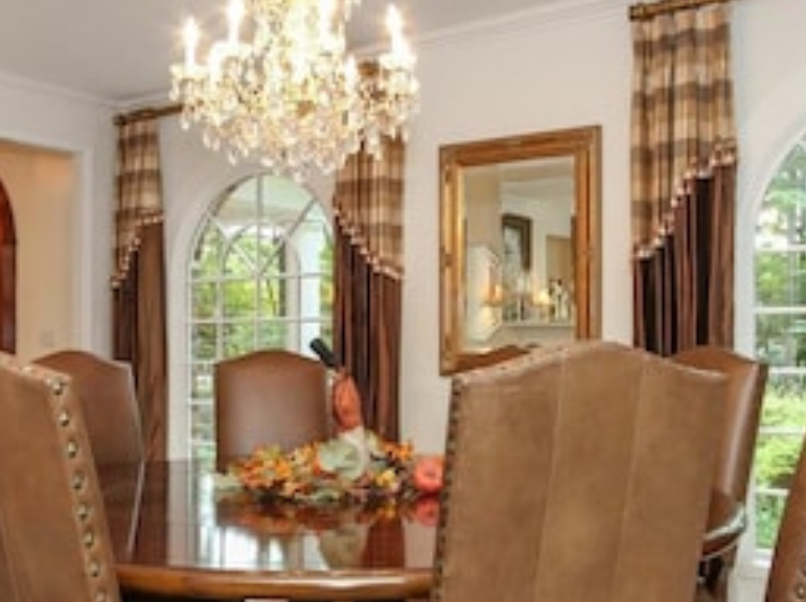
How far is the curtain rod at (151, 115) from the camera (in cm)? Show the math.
Edge pixels: (113, 119), (180, 107)
Physical size ~ 38.6 cm
Size in the image = sqrt((180 - 113)**2 + (119 - 107)**2) = 68 px
Focal length ~ 1000 px
Distance from the camera = focal length * physical size / size in the image = 1000 * 38.6 / 68 = 567.6 cm
